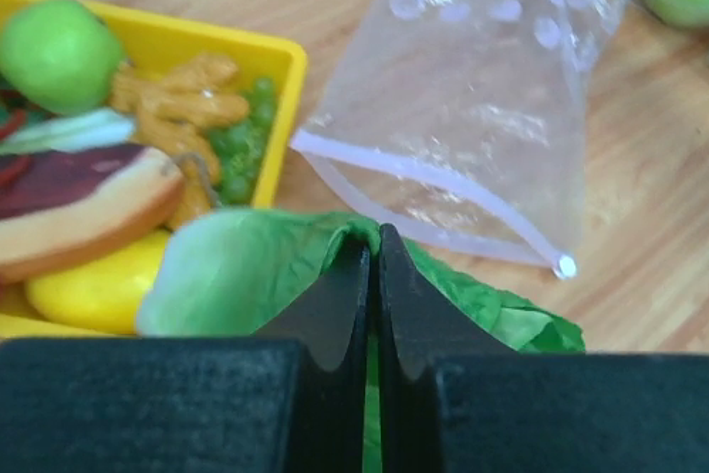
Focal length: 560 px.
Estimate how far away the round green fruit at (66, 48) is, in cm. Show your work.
Real span ≈ 7.3 cm
Endpoints: (26, 95), (96, 15)
Span in pixels = √((96 - 26)² + (95 - 15)²) = 106 px
Depth = focal length × real span / span in pixels = 560 × 7.3 / 106 = 38.6 cm
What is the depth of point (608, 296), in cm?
43.4
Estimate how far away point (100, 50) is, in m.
0.383
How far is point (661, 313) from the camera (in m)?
0.432
